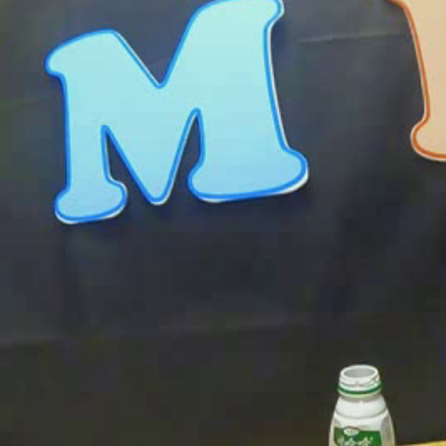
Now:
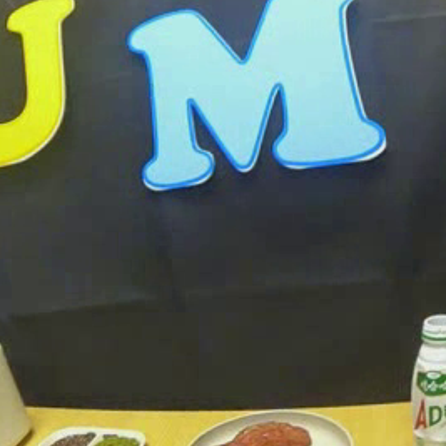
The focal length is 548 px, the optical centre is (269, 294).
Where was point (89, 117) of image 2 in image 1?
[3, 143]
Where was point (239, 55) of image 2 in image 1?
[157, 79]
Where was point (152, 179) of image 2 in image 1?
[64, 211]
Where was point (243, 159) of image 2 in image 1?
[156, 191]
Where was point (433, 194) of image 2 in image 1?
[360, 229]
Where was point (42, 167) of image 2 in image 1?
out of view
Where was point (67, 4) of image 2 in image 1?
out of view
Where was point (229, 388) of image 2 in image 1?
[139, 436]
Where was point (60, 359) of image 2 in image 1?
out of view
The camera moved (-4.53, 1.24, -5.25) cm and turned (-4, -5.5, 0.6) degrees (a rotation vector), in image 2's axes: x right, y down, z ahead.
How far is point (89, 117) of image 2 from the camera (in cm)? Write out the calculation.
Match in image 1: (3, 143)
Lens distortion: too large to triangulate
Estimated depth: about 75.3 cm
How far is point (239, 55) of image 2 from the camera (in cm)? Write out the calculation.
Match in image 1: (157, 79)
Lens distortion: too large to triangulate
Estimated depth: about 68.5 cm
